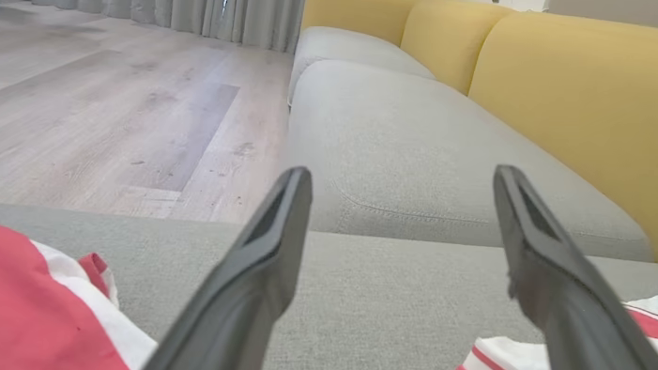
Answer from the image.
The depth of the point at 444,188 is 65.3 cm.
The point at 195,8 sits 340.4 cm from the camera.
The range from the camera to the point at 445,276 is 39.3 cm.
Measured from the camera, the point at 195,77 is 231.3 cm away.
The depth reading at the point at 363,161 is 69.9 cm.
